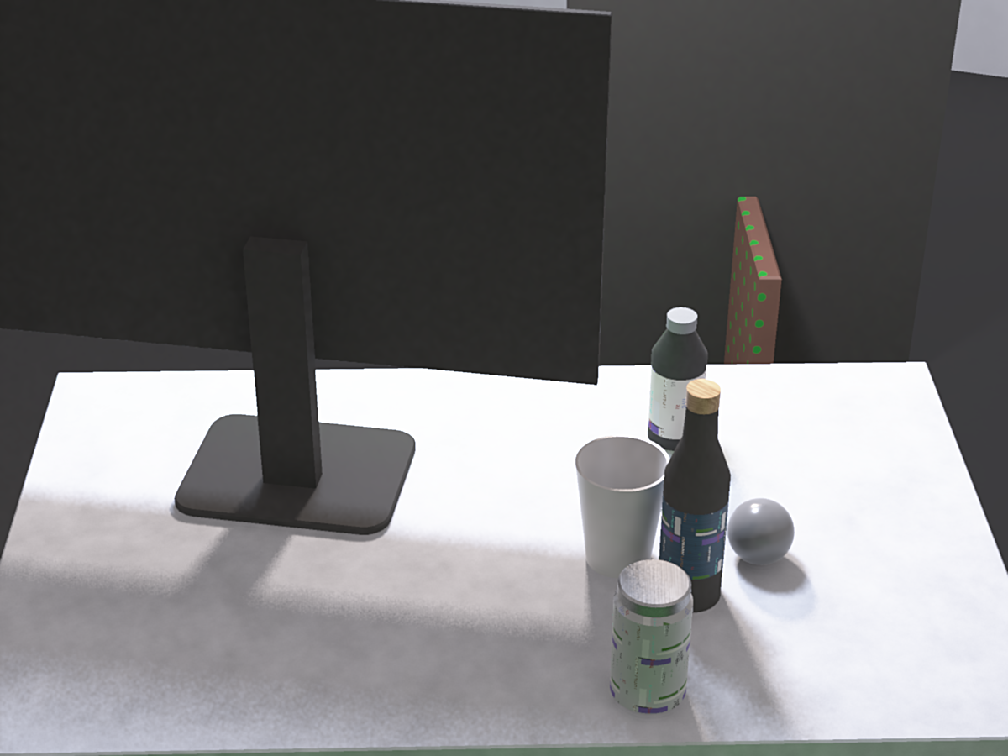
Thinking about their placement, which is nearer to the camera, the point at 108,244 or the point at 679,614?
the point at 679,614

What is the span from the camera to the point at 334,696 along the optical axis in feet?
5.382

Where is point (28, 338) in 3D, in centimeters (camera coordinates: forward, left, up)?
(358.4, 91.1, 7.6)

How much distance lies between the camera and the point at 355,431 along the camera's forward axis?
1.956 metres

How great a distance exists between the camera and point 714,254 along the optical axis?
3319 millimetres

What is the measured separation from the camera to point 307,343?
1.782m

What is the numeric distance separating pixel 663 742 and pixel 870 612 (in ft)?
0.867

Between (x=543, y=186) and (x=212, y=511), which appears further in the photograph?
(x=212, y=511)

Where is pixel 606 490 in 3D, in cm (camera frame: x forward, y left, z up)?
(170.4, -9.4, -10.2)

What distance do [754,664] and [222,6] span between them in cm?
74.7

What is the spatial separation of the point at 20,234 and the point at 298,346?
0.949 ft

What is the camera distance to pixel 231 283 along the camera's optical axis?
5.858 ft

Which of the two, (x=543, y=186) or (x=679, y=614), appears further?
(x=543, y=186)

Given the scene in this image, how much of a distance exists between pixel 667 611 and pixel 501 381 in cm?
54.8

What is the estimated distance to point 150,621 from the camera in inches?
67.81

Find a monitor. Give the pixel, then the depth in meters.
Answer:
(307, 210), 1.726 meters

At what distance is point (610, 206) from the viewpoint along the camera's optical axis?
325.9 cm

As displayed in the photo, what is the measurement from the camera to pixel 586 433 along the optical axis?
1.971 metres
